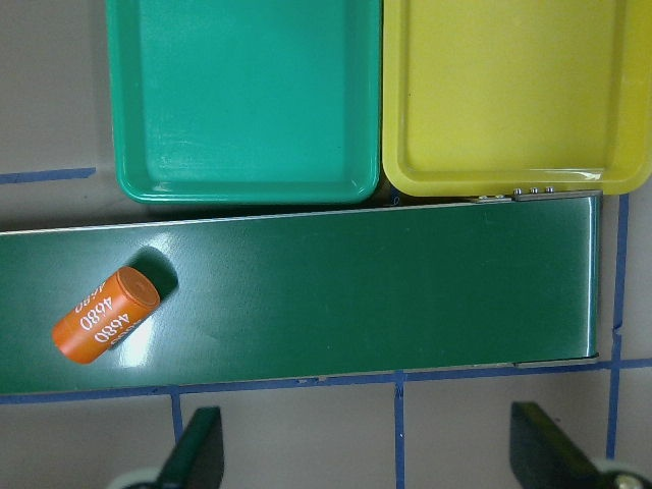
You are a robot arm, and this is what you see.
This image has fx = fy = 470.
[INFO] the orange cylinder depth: 401 mm
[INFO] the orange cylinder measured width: 46 mm
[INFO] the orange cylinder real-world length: 97 mm
